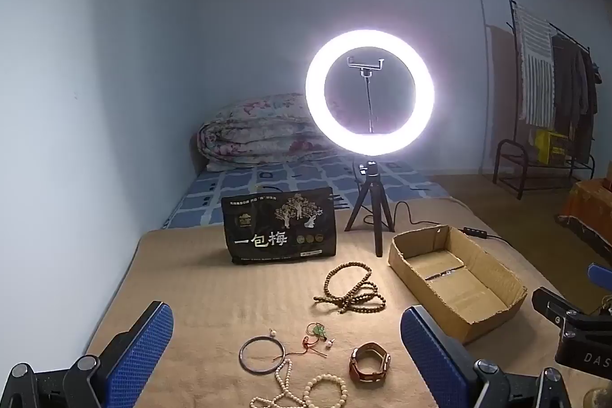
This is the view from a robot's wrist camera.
In this image, is the black bag at (272,225) narrower than 30 cm? Answer yes or no.
yes
What's the real length of the black bag at (272,225), longest dimension? Answer in a sentence.
My estimate is 23.4 cm.
which one is more distant the black bag at (272,225) or the box at (467,291)
Tell me briefly.
Probably the black bag.
